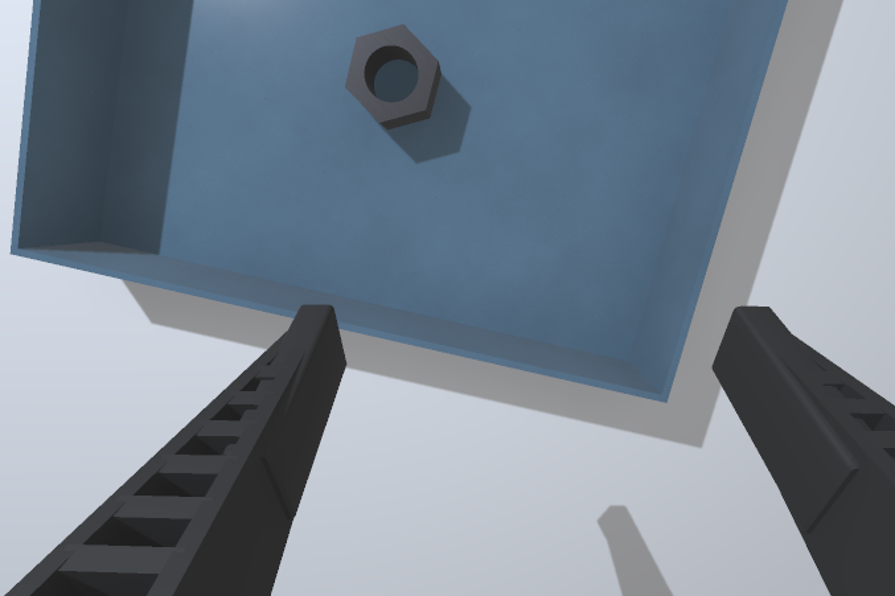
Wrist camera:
The tray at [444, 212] or the nut: which one is nearer the fingertips?
=> The tray
How far in the gripper's pointing direction does the surface at [90, 493] lie beyond the fingertips?
=> 62 millimeters
Determine the axial distance between the fingertips and the surface at [250, 3].
=> 178 millimeters
The surface at [131, 342]: how far in front of the fingers, along the direction the hand points?
=> 103 millimeters
Lateral shift needed to align the end effector with the surface at [90, 493]?
=> 233 millimeters to the left
Relative to where the hand is now, is the surface at [131, 342] left or right?
=> Left
How far must the arm move sideways so the gripper is aligned with the surface at [250, 3]?
=> 126 millimeters to the left
